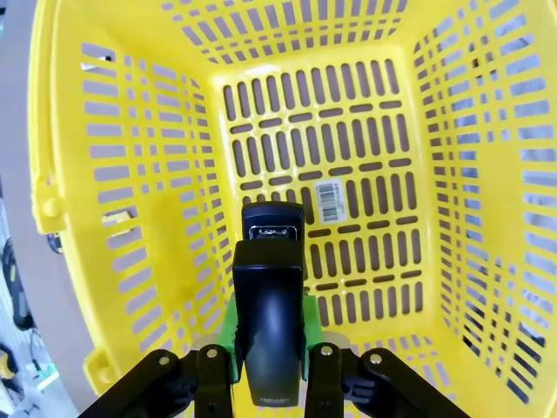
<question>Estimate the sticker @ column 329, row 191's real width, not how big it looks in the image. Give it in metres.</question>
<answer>About 0.021 metres.</answer>
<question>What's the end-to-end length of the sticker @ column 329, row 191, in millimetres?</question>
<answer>Roughly 35 millimetres at its longest.</answer>
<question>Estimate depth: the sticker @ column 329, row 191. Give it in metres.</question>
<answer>It's about 0.253 metres away.</answer>
